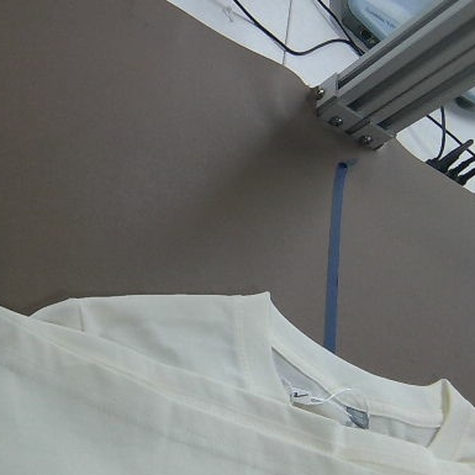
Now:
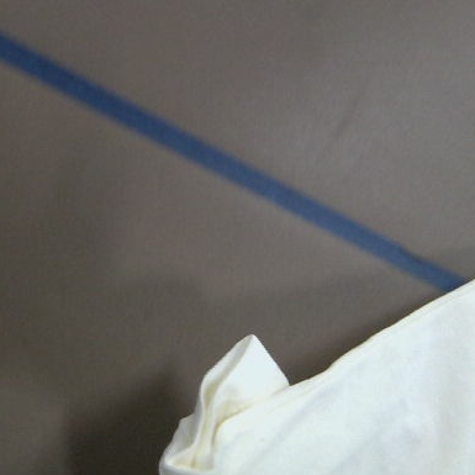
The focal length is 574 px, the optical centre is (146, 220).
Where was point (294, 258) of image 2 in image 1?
out of view
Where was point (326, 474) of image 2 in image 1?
out of view
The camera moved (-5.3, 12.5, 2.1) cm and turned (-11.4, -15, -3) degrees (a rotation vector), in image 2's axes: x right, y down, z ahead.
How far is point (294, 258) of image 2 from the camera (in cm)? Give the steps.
In image 1: out of view, so can't triangulate
Depth ≈ 24.1 cm
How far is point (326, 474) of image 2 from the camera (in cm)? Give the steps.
In image 1: out of view, so can't triangulate
Depth ≈ 22.1 cm
